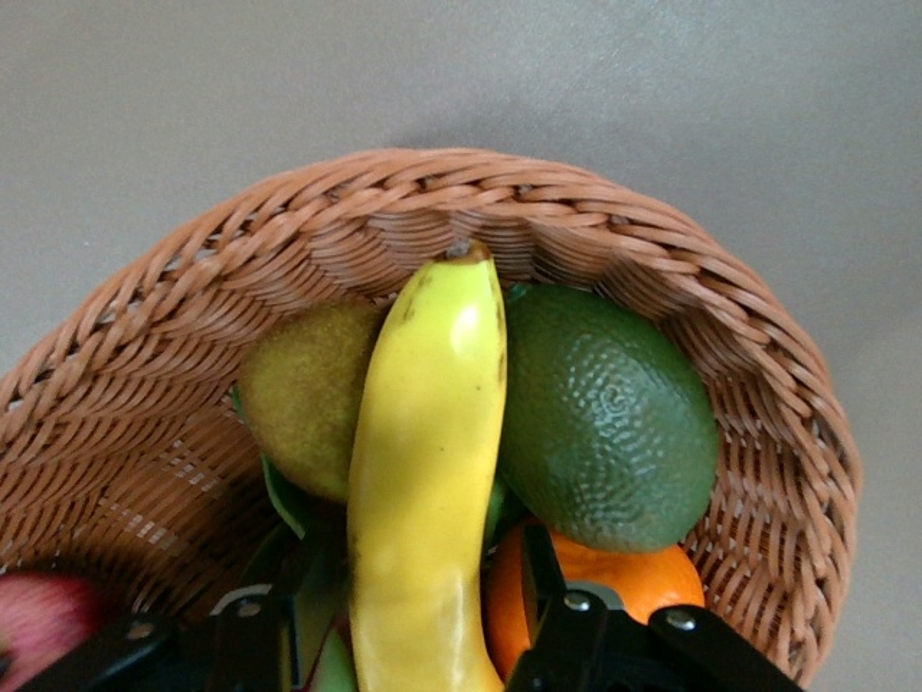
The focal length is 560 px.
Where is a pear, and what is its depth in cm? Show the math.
Position in the image: (303, 371)
Opposite edges: (283, 475), (320, 303)
Size in the image = sqrt((320 - 283)^2 + (475 - 303)^2) = 176 px
Actual size: about 5.3 cm
Depth = focal length * actual size / size in the image = 560 * 5.3 / 176 = 16.9 cm
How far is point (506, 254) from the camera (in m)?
0.16
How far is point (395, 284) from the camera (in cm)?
17.0
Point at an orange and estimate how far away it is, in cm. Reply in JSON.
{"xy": [649, 580], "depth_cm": 16.9}
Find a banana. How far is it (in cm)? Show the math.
Position in the image: (434, 397)
Opposite edges: (351, 465), (495, 467)
Size in the image = sqrt((495 - 351)^2 + (467 - 465)^2) = 144 px
Actual size: about 3.8 cm
Depth = focal length * actual size / size in the image = 560 * 3.8 / 144 = 14.8 cm
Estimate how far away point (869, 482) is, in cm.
22.7
